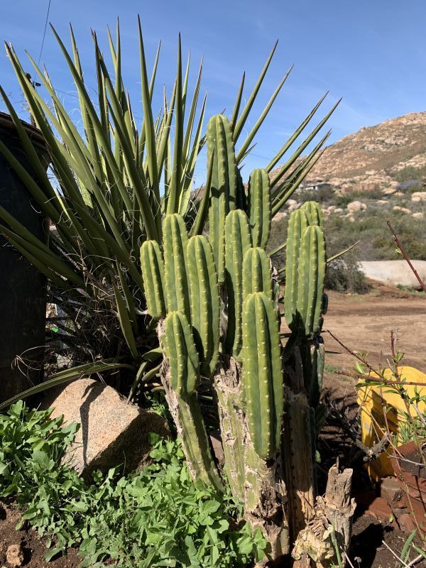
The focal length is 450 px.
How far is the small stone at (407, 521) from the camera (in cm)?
225.4
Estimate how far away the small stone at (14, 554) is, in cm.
189.9
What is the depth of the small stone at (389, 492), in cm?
245.1
